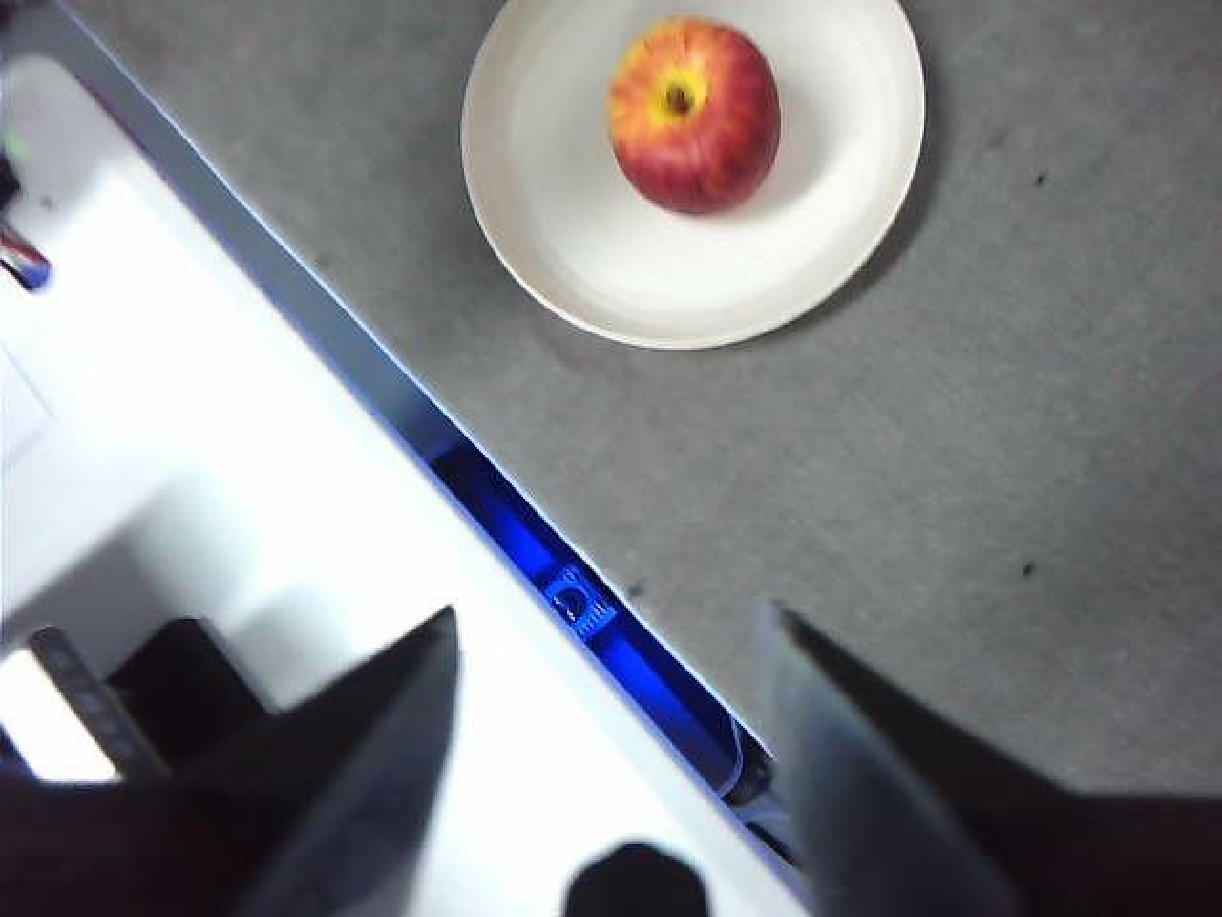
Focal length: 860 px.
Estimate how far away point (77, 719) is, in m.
0.306
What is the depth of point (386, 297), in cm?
41.0
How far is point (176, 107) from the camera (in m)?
0.438
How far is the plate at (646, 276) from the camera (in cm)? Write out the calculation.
True size ≈ 19.6 cm
Opposite edges: (464, 173), (913, 173)
Size in pixels = 913 - 464 = 449 px
Distance from the camera = focal length · true size / size in pixels = 860 · 19.6 / 449 = 37.5 cm
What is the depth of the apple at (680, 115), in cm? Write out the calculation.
True size ≈ 6.8 cm
Opposite edges: (608, 115), (779, 115)
Size in pixels = 779 - 608 = 171 px
Distance from the camera = focal length · true size / size in pixels = 860 · 6.8 / 171 = 34.2 cm
